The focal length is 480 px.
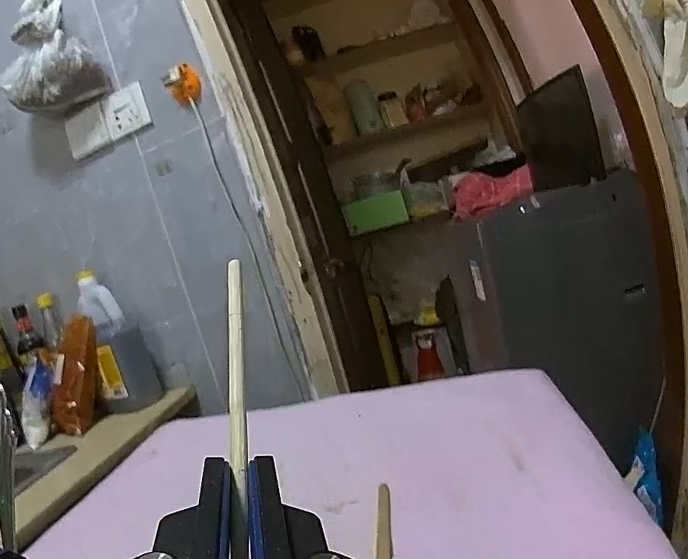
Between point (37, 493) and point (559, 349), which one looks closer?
point (37, 493)

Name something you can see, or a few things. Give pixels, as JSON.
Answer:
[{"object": "wooden chopstick", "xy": [236, 342]}]

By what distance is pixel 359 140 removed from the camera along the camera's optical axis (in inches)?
77.37

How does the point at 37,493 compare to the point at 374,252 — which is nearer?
the point at 37,493

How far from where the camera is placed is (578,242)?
107.1 cm

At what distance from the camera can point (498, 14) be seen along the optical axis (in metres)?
1.63

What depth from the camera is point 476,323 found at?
134.9 cm

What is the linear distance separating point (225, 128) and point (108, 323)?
38.1cm

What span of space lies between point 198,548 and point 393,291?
6.613 feet

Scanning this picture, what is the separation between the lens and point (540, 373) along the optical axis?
1.550 ft

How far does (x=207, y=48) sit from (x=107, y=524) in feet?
2.42

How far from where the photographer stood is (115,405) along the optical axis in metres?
0.72

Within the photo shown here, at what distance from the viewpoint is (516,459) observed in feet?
1.04

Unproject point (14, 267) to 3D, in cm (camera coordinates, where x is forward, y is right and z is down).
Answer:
(82.1, -66.9, -4.6)

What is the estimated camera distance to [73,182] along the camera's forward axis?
0.78 meters

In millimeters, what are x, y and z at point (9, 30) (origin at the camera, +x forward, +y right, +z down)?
(752, -666, -584)

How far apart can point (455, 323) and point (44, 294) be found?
4.367 ft
